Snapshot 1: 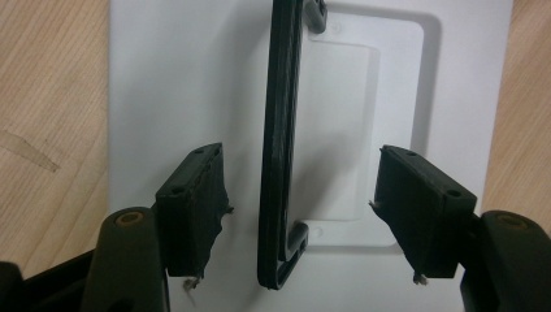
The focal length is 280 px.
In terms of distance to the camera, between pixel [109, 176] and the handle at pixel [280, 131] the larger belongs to pixel [109, 176].
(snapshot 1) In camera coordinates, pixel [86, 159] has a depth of 14.5 centimetres.
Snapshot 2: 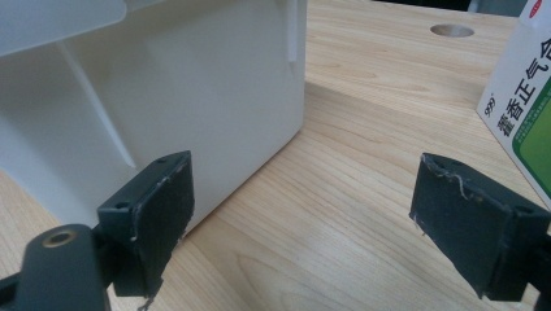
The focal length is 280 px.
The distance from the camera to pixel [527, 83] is 17.5 centimetres.
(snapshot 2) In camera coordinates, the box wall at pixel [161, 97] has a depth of 11.0 centimetres.
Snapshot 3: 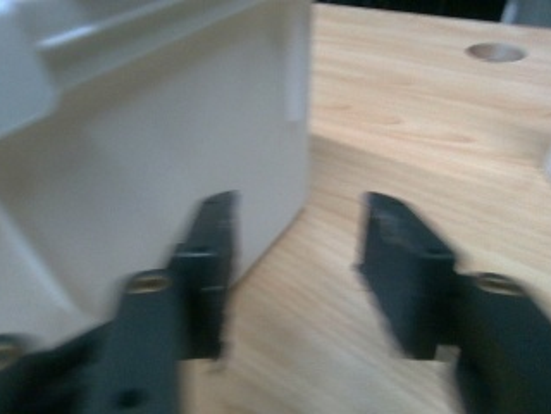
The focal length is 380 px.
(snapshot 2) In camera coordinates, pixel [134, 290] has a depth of 6.7 centimetres.
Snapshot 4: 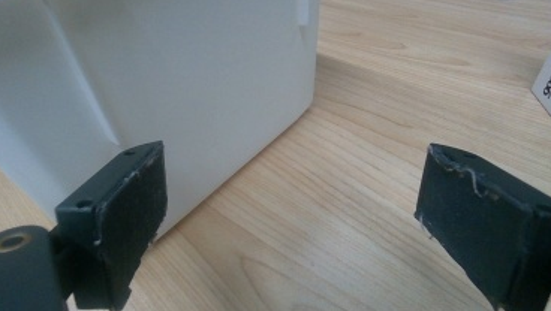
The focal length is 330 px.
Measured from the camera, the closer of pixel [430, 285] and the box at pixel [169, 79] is the box at pixel [169, 79].
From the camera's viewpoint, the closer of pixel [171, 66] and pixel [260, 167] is pixel [171, 66].
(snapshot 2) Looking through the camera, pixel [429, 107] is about 23.8 centimetres away.
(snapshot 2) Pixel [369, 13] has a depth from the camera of 43.1 centimetres.
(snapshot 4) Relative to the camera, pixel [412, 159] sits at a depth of 18.4 centimetres.
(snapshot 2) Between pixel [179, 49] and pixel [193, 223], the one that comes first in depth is pixel [179, 49].
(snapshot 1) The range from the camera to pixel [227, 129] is 14.5 centimetres.
